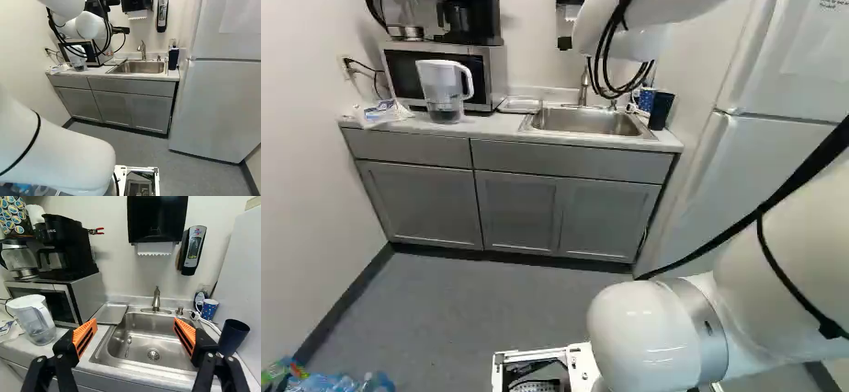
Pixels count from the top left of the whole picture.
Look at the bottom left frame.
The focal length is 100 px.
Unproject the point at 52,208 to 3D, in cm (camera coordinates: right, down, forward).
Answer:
(-63.9, -69.8, 72.1)

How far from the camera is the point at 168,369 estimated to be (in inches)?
16.60

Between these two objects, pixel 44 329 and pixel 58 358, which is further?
pixel 44 329

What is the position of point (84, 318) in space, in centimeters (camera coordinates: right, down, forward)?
(-33.5, 13.6, 65.0)

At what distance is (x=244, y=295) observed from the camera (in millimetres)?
471

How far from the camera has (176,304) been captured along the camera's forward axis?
86.1 centimetres

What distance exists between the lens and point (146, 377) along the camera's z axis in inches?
15.72

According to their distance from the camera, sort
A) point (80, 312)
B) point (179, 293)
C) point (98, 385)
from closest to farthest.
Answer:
point (98, 385)
point (80, 312)
point (179, 293)

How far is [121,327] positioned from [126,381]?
0.358 metres

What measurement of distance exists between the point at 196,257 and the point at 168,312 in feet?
1.454

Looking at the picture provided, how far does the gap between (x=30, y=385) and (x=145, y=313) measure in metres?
0.763

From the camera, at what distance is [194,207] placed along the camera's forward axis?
57.5cm

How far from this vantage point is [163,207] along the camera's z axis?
0.452 meters

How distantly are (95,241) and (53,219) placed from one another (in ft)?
1.154

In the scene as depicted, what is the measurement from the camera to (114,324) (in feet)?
2.242

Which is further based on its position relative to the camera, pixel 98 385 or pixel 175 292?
pixel 175 292

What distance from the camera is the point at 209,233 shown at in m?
0.620

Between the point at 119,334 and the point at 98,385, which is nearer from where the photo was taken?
the point at 98,385

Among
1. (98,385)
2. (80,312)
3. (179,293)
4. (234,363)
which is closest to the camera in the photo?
(234,363)

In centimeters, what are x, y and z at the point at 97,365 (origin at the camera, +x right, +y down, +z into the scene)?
(-16.8, 30.8, 44.4)

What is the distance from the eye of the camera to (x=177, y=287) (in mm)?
823

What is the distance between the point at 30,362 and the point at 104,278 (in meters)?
0.734

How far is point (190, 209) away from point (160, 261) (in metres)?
0.350
